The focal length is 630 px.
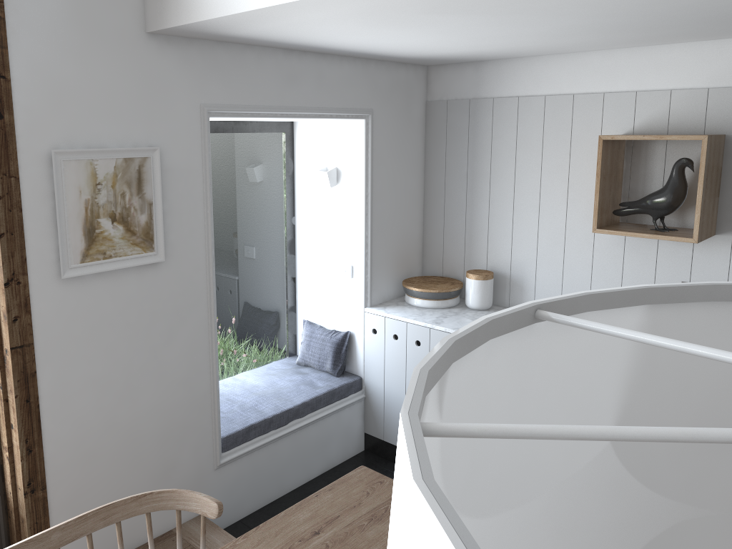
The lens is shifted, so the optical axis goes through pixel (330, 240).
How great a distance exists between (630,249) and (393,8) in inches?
74.4

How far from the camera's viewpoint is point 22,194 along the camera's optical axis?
2.22 metres

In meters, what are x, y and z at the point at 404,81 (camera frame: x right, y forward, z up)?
(0.44, 3.70, 0.93)

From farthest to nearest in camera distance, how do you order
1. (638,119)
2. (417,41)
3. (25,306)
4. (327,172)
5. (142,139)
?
1. (327,172)
2. (638,119)
3. (417,41)
4. (142,139)
5. (25,306)

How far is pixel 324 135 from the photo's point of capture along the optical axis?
12.2 feet

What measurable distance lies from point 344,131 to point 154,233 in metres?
1.43

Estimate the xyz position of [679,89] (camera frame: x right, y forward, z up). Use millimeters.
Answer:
(1609, 2909, 695)

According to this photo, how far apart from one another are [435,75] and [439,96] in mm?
128

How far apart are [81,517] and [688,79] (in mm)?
2973

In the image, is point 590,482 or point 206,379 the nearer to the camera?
point 590,482

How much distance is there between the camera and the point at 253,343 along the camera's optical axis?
3873mm

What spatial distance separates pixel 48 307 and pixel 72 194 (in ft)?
1.39

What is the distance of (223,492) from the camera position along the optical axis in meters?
3.05

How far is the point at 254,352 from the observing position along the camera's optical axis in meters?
3.89

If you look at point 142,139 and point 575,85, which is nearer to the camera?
point 142,139

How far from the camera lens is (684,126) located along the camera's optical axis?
2.91 m

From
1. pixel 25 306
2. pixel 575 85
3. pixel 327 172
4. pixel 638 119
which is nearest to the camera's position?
pixel 25 306

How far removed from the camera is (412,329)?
344 cm

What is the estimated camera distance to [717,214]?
2.86 meters

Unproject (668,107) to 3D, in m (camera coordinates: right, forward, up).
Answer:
(1.58, 2.95, 0.62)

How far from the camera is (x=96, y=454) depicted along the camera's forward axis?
2.54 meters

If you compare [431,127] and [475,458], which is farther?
[431,127]

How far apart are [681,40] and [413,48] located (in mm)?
1183
